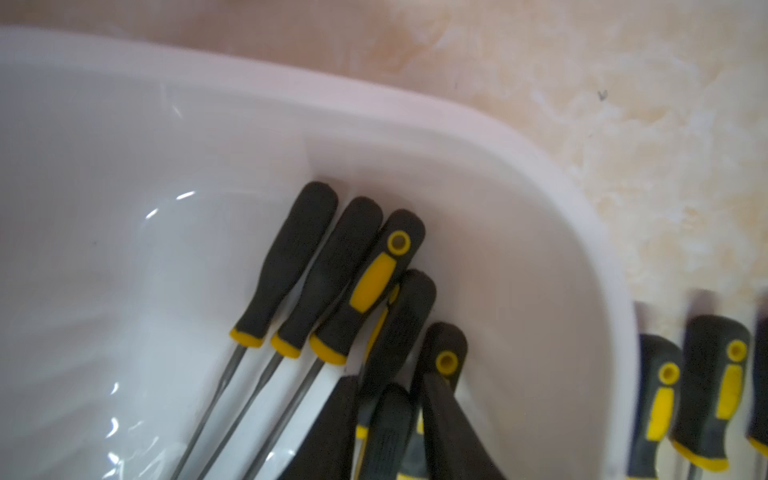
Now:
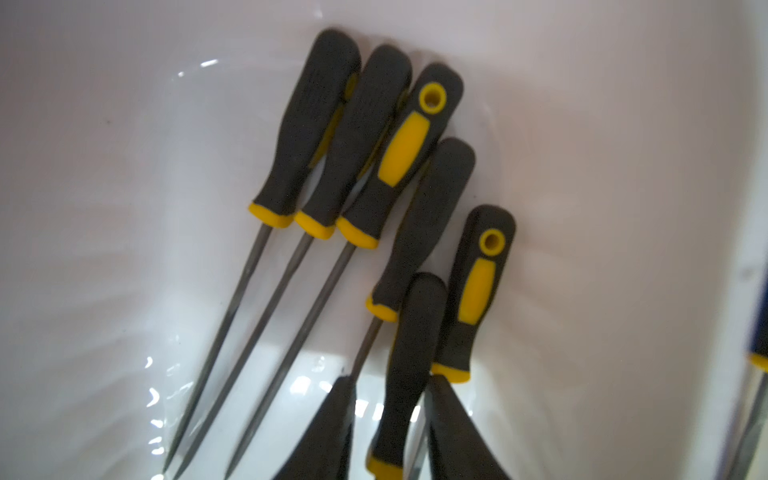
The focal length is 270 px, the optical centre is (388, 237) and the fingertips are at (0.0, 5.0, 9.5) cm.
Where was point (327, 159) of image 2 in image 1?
[304, 289]
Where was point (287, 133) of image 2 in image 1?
[269, 270]
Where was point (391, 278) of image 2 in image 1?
[362, 399]
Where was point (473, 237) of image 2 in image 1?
[431, 355]
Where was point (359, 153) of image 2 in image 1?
[334, 286]
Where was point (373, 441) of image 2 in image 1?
out of view
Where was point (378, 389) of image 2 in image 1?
out of view
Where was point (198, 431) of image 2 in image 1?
out of view
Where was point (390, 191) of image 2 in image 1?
[359, 315]
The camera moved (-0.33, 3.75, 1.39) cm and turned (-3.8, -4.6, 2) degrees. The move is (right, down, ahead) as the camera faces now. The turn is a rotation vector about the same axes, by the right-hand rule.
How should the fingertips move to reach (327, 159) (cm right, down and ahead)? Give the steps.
In image 1: (304, 289)
Lens distortion: small
Without the rotation = (304, 289) rotated by (3.8, 4.6, -2) degrees = (329, 272)
Parallax in y = 272 − 159 = 113 px
Pixels from centre = 272 − 237 = 35 px
Depth = (focal length × move down − pixels from centre × move ahead) / parallax = (270 × 3.75 − 35 × 1.39) / 113 = (1012.5 − 48.65) / 113 = 963.85 / 113 = 8.5 cm
Right of the camera ≈ -1.9 cm
Down from the camera ≈ -2.3 cm
From the fingertips = (right, down, depth) − fingertips = (-1.9, -2.3, 8.5) − (0.0, 5.0, 9.5) = (-1.9, -7.3, -1.0) cm
Is that point where the fingertips would close? no
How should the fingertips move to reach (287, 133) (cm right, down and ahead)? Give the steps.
In image 1: (269, 270)
Lens distortion: small
Without the rotation = (269, 270) rotated by (3.8, 4.6, -2) degrees = (296, 255)
Parallax in y = 255 − 133 = 122 px
Pixels from centre = 255 − 237 = 18 px
Depth = (focal length × move down − pixels from centre × move ahead) / parallax = (270 × 3.75 − 18 × 1.39) / 122 = (1012.5 − 25.02) / 122 = 987.48 / 122 = 8.1 cm
Right of the camera ≈ -3.0 cm
Down from the camera ≈ -2.9 cm
From the fingertips = (right, down, depth) − fingertips = (-3.0, -2.9, 8.1) − (0.0, 5.0, 9.5) = (-3.0, -7.9, -1.4) cm
Is that point where the fingertips would close? no
